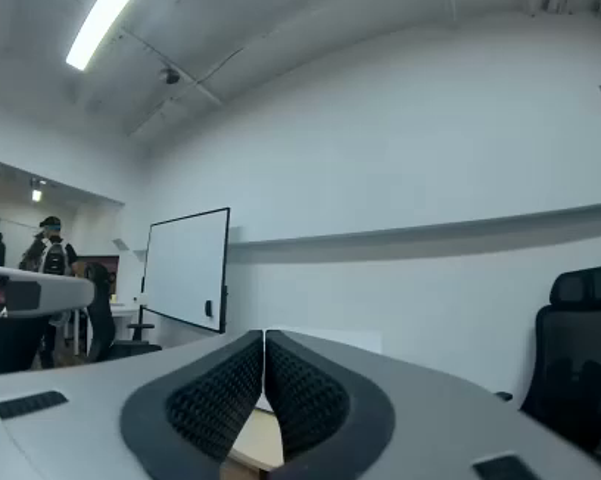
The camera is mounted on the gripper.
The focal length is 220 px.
point (467,281) z-depth (feet): 3.4
point (156,171) camera distance (feet): 8.1
distance between point (174,329) and point (467,281) (feet): 7.4
point (162,252) camera distance (feet): 5.9
point (333,75) range from camera (feet): 4.9
